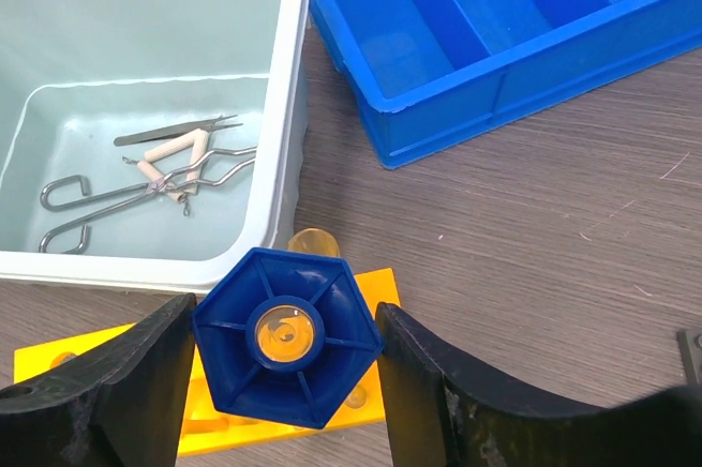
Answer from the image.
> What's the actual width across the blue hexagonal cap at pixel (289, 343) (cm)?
5.2 centimetres
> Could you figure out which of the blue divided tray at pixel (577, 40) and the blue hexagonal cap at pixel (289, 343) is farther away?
The blue divided tray
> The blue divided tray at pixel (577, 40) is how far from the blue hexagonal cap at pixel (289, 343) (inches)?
11.0 inches
